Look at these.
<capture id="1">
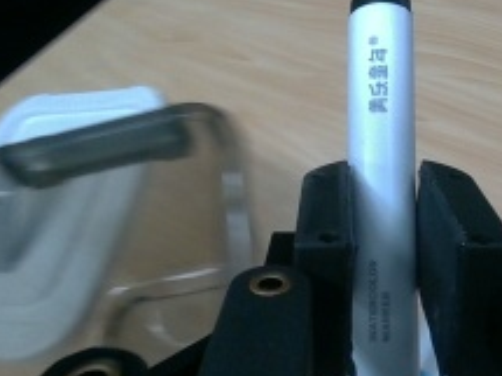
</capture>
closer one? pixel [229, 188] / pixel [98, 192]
pixel [229, 188]

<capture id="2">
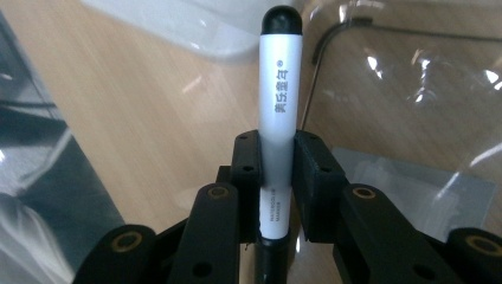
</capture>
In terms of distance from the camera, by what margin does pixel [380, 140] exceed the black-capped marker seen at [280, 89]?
3.4 centimetres

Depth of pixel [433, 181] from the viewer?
12.1 centimetres

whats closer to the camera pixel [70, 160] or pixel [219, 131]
pixel [219, 131]

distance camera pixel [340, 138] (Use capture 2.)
13.2 centimetres

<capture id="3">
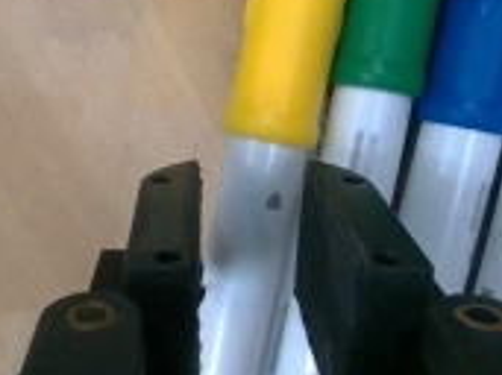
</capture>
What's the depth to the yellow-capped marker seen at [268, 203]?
11.2 centimetres

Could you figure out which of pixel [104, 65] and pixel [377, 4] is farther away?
pixel [104, 65]

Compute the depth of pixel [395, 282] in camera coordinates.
7.4 centimetres

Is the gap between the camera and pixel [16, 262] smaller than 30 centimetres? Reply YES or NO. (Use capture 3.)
YES

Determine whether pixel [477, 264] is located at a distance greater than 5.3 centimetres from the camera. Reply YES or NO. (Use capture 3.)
YES

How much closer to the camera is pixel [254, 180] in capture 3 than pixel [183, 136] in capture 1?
14.7 centimetres

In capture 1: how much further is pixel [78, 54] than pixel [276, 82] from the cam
12.1 centimetres

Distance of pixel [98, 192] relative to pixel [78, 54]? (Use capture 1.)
20.7 centimetres

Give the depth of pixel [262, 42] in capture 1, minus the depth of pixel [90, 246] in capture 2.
28.5 centimetres

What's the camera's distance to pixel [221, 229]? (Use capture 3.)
10.5 centimetres

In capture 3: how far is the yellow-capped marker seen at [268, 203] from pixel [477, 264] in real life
4.4 centimetres

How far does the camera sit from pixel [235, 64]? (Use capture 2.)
14.6 centimetres

